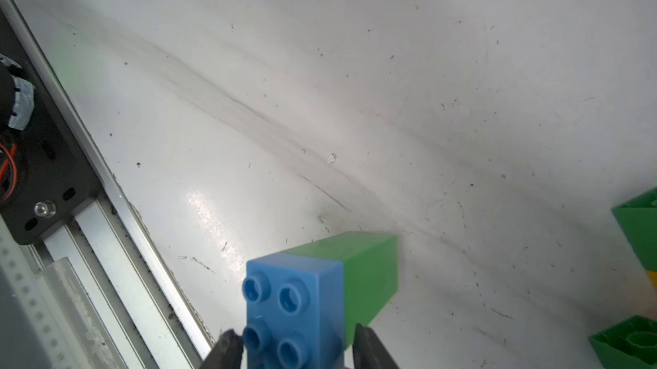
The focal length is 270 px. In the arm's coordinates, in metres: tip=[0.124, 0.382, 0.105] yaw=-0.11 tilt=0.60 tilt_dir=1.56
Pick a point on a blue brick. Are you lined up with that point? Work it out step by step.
Blue brick: pixel (292, 286)
Going straight down, the gripper lands at: (298, 345)
Error right in the image ≈ -0.001 m
Error up in the image ≈ 0.021 m
Image right, in the arm's axes = (cos(yaw), sin(yaw)) = (cos(-0.11), sin(-0.11)) = (0.994, -0.110)
Image up, in the arm's axes = (-sin(yaw), cos(yaw)) = (0.110, 0.994)
Move = error right · image right + error up · image up = -0.001 · (0.994, -0.110) + 0.021 · (0.110, 0.994) = (0.001, 0.021) m
New position = tip + move = (0.124, 0.382) + (0.001, 0.021) = (0.125, 0.403) m
Length of the move = √(0.001² + 0.021²) = 0.021 m
Lined up (within 0.02 m)? 0.021 ≥ 0.02, so no
